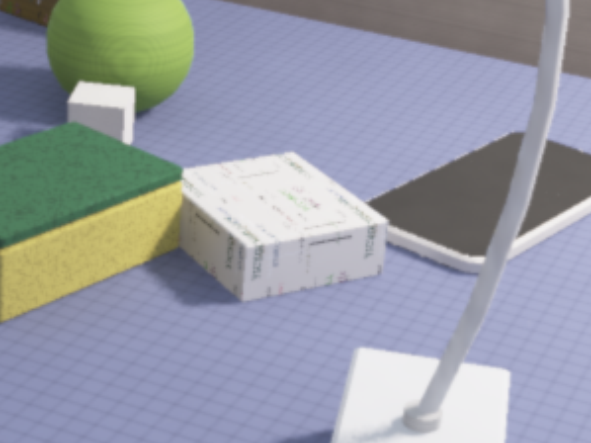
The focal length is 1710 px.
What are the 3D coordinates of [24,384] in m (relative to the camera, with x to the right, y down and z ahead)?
(-0.101, 0.061, 0.638)

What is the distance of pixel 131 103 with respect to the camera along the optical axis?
0.844 metres

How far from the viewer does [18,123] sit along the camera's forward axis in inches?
34.14

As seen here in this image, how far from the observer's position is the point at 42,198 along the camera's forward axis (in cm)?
69.4

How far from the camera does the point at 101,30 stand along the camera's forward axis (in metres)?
0.848

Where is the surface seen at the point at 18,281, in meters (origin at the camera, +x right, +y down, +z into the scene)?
(-0.110, 0.024, 0.675)

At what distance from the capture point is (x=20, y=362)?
0.652 m

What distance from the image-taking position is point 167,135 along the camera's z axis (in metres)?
0.870

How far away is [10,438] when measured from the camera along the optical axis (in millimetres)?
604

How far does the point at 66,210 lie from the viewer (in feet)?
2.250
